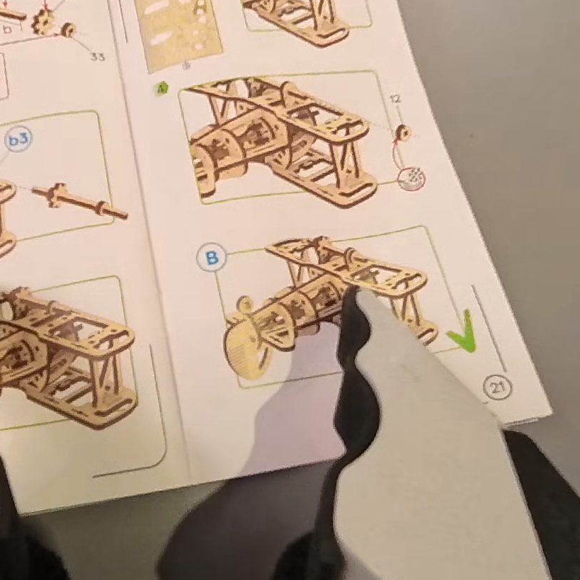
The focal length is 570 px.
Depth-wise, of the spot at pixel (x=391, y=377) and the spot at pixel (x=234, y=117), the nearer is the spot at pixel (x=391, y=377).
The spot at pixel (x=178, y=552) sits 12.9 cm from the camera.
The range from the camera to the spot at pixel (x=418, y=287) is 16.5 cm.
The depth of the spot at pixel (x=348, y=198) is 17.0 cm.
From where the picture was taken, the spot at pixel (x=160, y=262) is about 15.2 cm away.
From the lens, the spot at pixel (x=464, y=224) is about 17.4 cm away.
